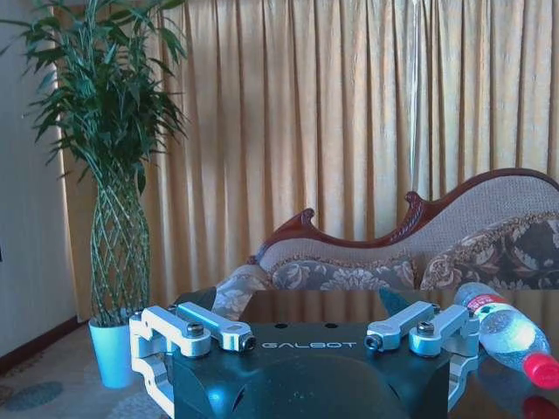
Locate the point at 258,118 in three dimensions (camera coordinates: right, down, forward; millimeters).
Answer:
(-161, -673, 2407)

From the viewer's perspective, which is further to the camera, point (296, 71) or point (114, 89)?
point (296, 71)

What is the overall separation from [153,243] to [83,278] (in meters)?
0.616

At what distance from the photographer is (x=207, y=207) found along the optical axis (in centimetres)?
249.3

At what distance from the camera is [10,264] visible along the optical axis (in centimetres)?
208.7

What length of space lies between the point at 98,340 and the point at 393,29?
257.1 centimetres

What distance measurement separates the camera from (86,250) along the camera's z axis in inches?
97.98

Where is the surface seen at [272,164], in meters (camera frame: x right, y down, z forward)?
(-0.058, -0.352, 2.433)

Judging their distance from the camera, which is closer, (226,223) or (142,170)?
(142,170)

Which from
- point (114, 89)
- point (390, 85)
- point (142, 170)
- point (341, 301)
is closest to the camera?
point (341, 301)

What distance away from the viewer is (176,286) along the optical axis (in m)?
2.533

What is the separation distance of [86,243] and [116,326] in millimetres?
962

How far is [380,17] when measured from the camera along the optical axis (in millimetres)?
2270

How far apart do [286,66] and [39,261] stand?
2130 millimetres

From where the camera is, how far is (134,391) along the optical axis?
1.757m

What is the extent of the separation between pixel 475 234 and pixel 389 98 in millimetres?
1113

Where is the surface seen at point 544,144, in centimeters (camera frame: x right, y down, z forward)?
(174.5, -46.4, 225.9)

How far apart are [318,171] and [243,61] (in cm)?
92.5

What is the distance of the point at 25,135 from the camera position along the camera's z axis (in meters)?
2.211

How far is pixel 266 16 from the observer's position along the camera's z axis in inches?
91.99

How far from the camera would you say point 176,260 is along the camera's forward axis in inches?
99.09

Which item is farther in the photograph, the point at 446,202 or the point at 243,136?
the point at 243,136

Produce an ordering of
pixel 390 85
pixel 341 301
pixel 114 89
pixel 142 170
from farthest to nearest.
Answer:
pixel 390 85, pixel 142 170, pixel 114 89, pixel 341 301
